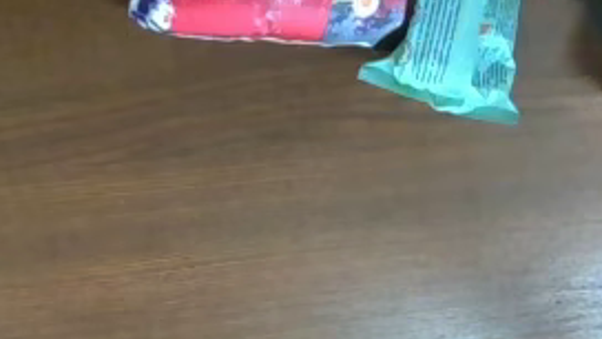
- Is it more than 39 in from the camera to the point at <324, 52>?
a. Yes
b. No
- b. No
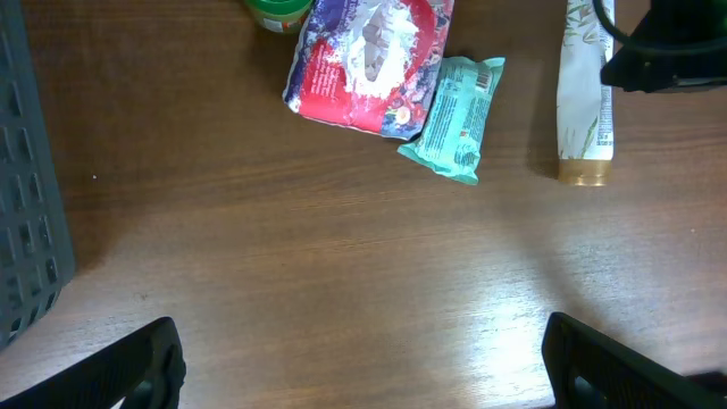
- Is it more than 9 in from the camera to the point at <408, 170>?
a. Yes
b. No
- a. Yes
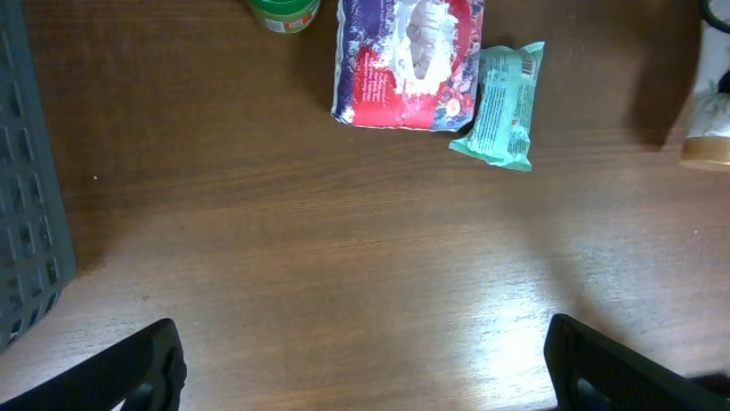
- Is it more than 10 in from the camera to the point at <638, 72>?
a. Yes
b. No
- a. Yes
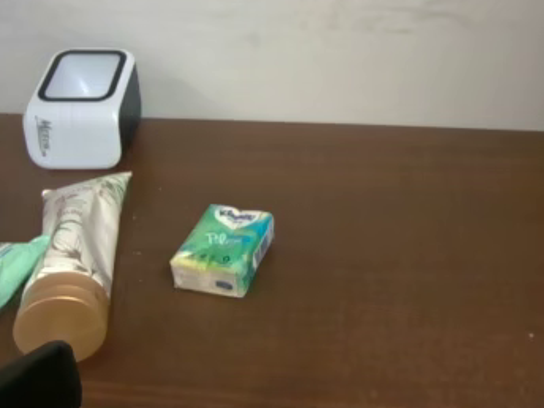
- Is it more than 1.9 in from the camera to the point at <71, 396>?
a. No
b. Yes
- b. Yes
